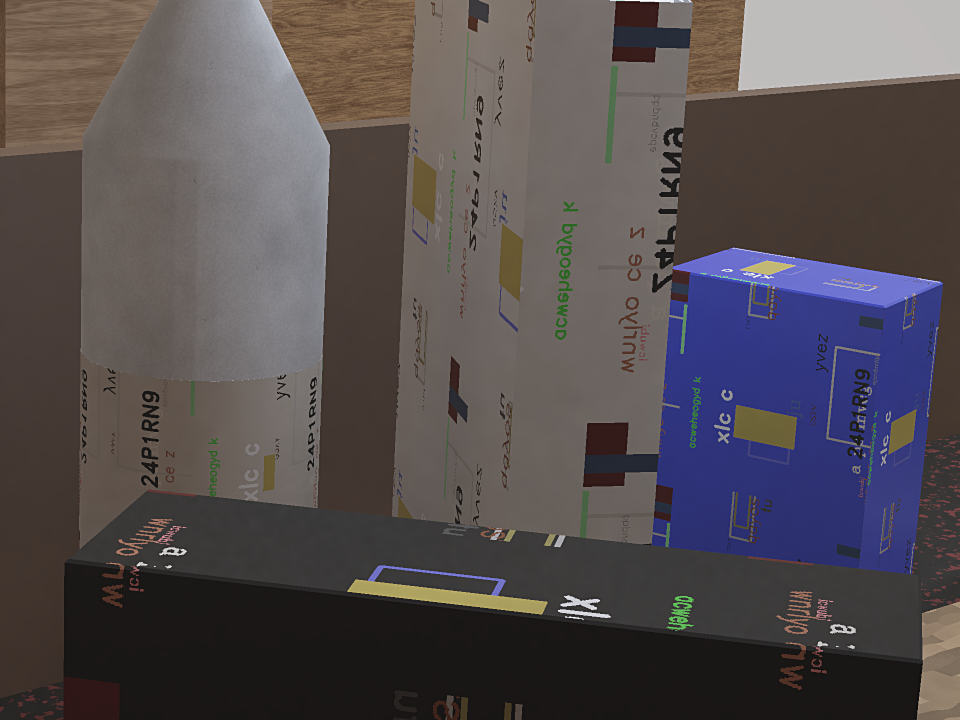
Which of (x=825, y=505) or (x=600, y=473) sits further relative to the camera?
(x=825, y=505)

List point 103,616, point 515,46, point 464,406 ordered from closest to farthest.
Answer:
1. point 103,616
2. point 515,46
3. point 464,406

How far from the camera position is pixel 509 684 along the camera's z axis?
515 mm

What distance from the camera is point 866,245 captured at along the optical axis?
4.743 ft

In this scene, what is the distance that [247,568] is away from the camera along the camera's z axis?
0.530m

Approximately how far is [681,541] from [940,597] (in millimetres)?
185

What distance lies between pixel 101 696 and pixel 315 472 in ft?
0.888

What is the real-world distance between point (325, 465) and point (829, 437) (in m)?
0.356

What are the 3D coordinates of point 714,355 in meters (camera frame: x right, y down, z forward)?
(0.096, -0.002, 0.890)

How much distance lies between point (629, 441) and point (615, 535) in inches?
1.38

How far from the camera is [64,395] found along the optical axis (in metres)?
1.020

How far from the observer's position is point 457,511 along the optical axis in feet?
2.747

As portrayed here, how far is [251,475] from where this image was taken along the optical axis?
0.770m

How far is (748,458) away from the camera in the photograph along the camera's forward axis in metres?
0.890

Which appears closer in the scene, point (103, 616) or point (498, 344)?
point (103, 616)

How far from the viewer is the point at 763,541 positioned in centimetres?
89.4

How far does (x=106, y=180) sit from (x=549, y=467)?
18.3 centimetres

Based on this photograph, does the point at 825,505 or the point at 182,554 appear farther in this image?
the point at 825,505

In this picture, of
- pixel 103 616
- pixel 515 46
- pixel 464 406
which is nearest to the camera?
pixel 103 616

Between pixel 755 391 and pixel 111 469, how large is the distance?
0.880 ft

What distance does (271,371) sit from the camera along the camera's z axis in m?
0.765

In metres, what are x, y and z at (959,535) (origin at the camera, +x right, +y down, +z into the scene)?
(0.249, 0.091, 1.129)

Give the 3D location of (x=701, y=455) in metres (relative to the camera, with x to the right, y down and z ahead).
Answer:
(0.092, 0.040, 0.902)
